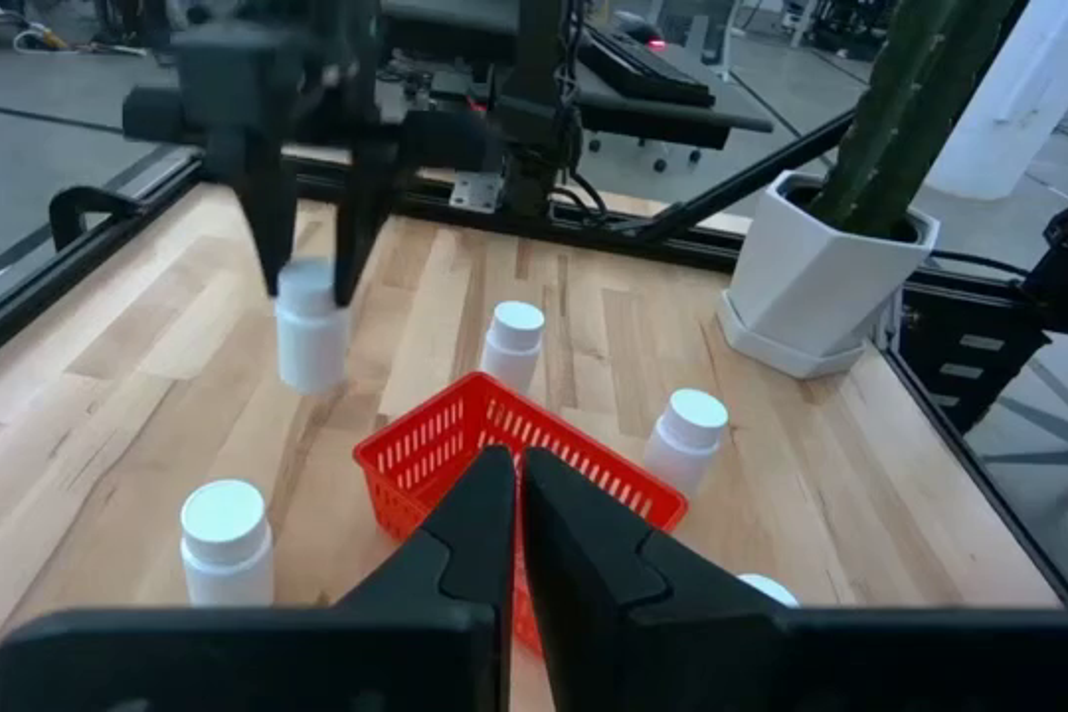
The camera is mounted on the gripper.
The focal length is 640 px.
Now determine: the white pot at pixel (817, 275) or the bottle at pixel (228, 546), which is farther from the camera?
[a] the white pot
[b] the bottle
[a]
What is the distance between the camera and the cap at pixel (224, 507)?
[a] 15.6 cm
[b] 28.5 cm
[b]
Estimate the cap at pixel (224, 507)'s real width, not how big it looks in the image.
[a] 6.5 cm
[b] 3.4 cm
[b]
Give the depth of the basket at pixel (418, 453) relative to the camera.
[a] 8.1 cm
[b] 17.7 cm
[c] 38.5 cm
[c]
